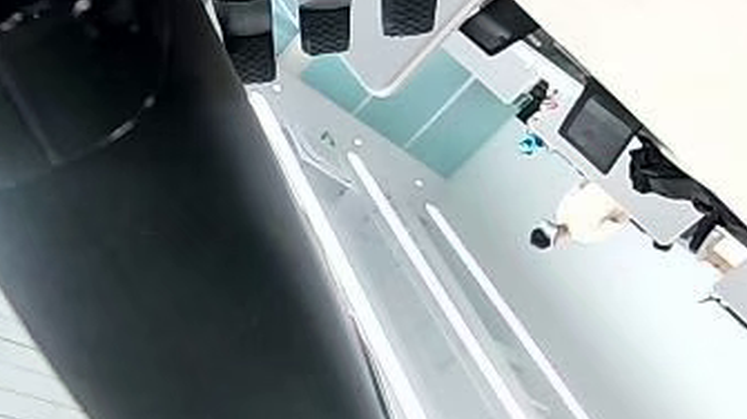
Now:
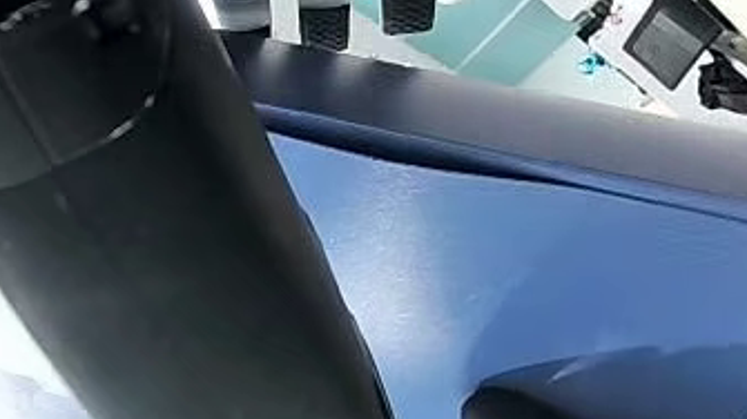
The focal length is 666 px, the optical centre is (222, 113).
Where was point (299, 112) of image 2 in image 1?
hidden
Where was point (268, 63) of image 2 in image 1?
hidden
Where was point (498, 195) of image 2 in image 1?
hidden
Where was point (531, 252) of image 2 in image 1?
out of view
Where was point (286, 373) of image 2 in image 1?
on the gripper
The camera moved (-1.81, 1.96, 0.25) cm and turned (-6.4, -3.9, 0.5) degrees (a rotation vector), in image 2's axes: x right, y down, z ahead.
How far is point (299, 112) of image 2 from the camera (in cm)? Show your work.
Match in image 1: hidden, so can't triangulate
Estimated depth ≈ 12.2 cm
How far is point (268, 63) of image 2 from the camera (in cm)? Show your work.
Match in image 1: hidden, so can't triangulate
Estimated depth ≈ 13.1 cm
